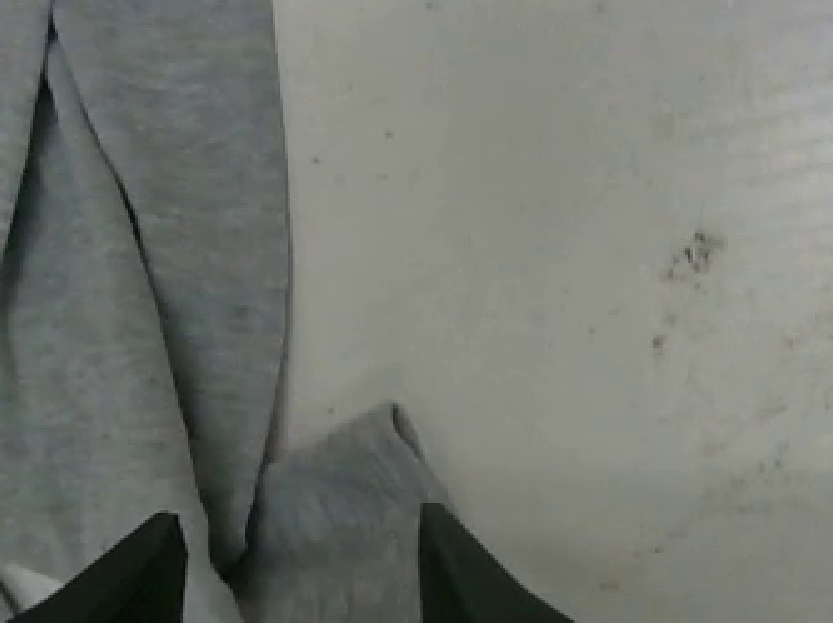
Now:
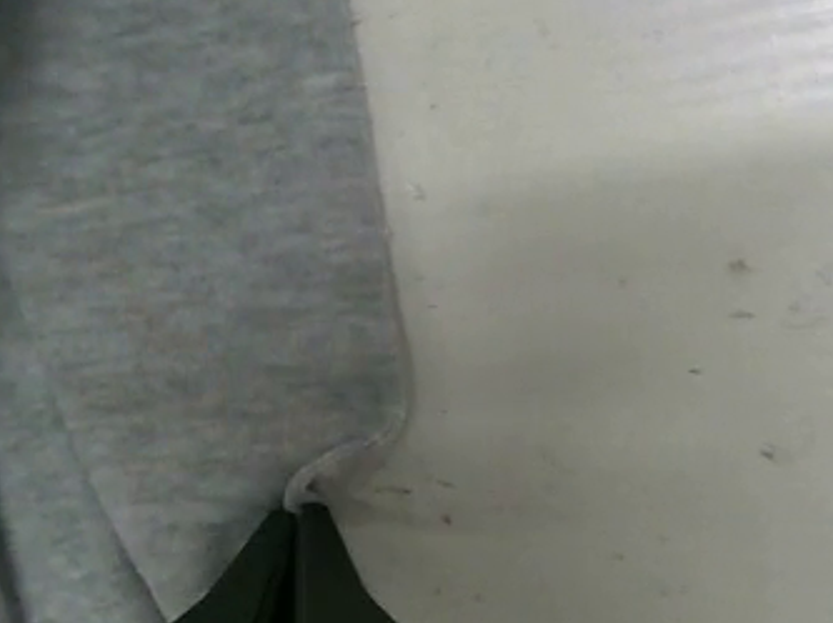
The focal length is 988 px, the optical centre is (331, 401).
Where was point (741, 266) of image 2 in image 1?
out of view
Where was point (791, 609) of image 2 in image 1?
[442, 88]
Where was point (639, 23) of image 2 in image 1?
out of view
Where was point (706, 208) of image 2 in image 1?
out of view
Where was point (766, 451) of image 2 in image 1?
out of view
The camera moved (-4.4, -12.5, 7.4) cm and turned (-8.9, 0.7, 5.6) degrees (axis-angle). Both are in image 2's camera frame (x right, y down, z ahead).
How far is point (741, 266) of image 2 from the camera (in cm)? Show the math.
In image 1: out of view, so can't triangulate
Depth by eye ≈ 11.5 cm
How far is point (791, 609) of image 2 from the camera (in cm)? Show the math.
In image 1: (442, 88)
Lens distortion: small
Without the rotation = (442, 88) rotated by (8.9, -0.7, -5.6) degrees = (396, -100)
Shift in y = -100 − 609 = -709 px
Pixels from centre = -100 − 401 = -501 px
Depth = (focal length × move down − pixels from centre × move ahead) / shift = (988 × (-12.5) − (-501) × 7.4) / (-709) = (-12350 − (-3707.4)) / (-709) = -8642.6 / (-709) = 12.2 cm
